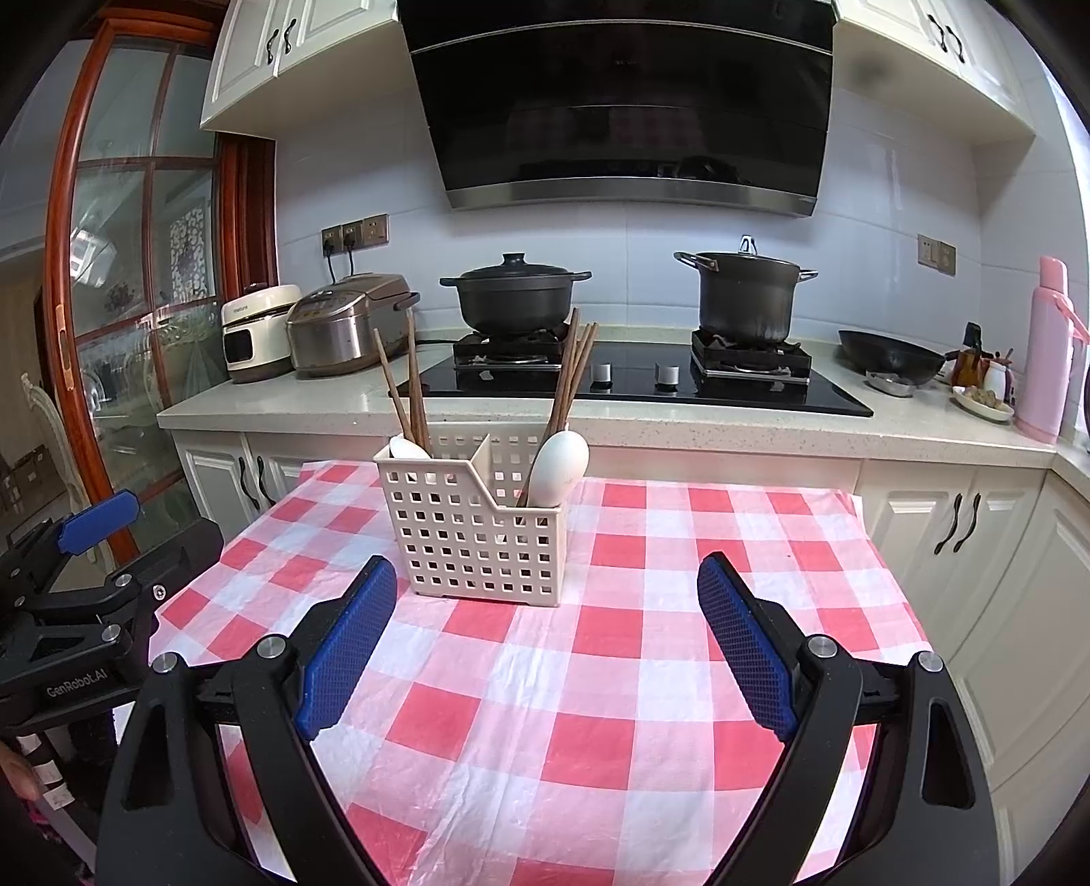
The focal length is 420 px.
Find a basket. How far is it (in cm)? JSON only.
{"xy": [460, 527], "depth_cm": 33.5}
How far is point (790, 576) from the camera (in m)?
0.366
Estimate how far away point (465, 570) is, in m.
0.356
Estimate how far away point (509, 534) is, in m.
0.330
